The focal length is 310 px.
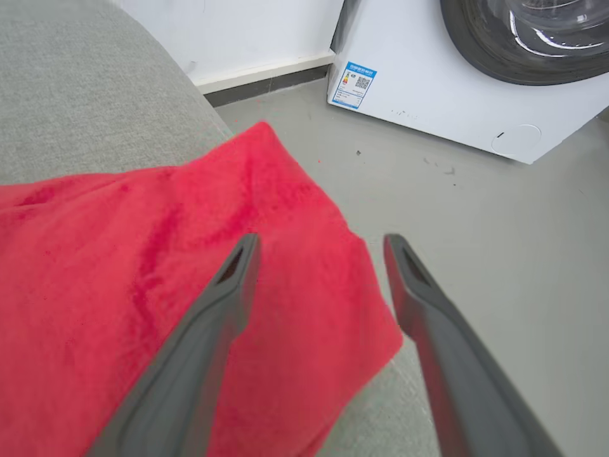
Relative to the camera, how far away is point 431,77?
0.68m

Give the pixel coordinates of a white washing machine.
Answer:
[483,77]

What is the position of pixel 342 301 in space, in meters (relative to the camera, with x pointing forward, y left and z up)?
(0.143, -0.017, -0.034)

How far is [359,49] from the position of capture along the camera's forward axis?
643 mm

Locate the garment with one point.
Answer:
[102,285]

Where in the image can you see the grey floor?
(546, 254)

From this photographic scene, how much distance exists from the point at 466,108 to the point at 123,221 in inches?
31.69

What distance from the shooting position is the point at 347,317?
14.1 centimetres

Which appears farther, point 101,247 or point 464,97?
point 464,97

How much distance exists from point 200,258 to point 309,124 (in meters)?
0.65

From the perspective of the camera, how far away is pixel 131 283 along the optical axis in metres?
0.12

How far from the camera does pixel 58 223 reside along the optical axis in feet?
0.42

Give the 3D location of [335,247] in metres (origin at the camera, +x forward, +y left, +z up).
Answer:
(0.153, -0.015, -0.009)

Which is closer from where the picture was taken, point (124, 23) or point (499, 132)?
point (124, 23)

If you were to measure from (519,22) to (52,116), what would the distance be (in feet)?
2.16

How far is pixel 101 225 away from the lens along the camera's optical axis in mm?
133

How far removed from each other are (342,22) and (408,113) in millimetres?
256

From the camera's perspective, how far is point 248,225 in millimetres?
151

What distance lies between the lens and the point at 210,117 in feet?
0.73
